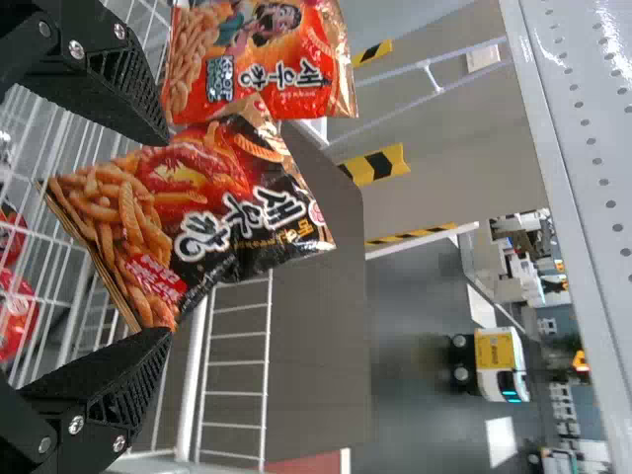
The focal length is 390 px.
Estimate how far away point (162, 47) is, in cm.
72.8
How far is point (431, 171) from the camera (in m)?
1.666
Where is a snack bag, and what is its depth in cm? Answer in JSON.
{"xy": [233, 48], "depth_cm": 41.9}
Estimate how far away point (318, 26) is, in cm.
41.6
